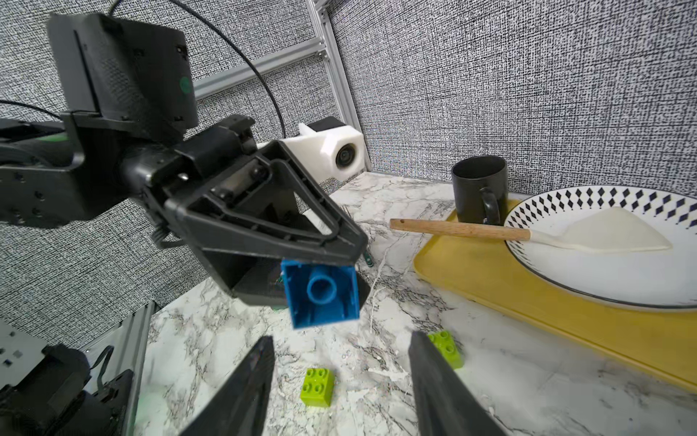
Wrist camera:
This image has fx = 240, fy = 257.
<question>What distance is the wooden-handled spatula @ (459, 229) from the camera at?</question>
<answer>Roughly 32.4cm</answer>
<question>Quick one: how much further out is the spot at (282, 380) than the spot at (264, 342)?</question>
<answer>Roughly 25.1cm</answer>
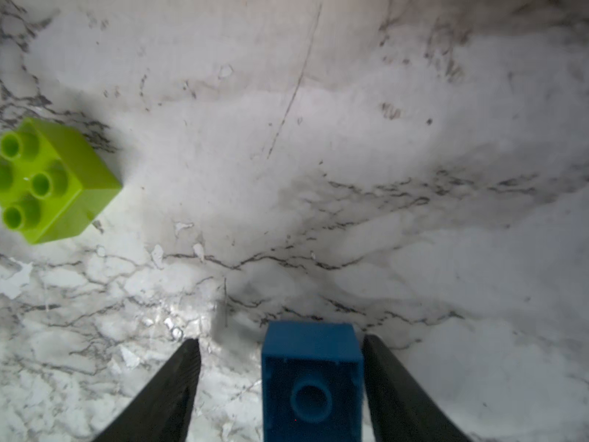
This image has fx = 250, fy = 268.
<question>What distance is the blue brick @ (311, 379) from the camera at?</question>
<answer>Roughly 8.5cm</answer>
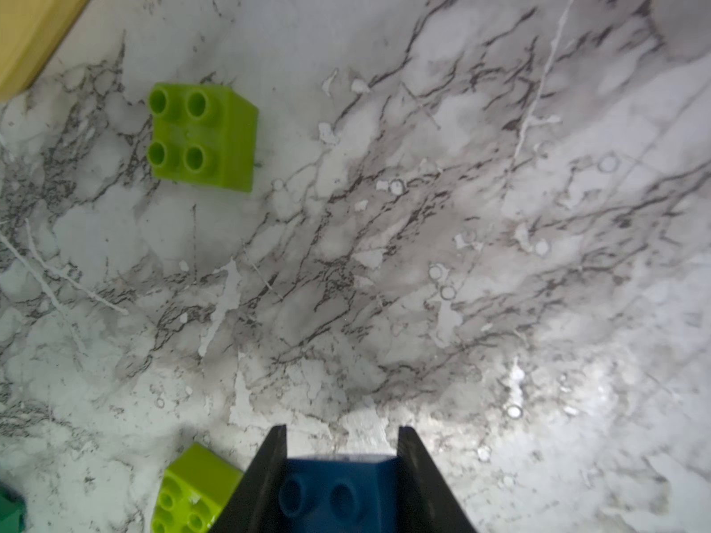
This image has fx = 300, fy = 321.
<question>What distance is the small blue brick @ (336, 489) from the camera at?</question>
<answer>Roughly 6.9cm</answer>
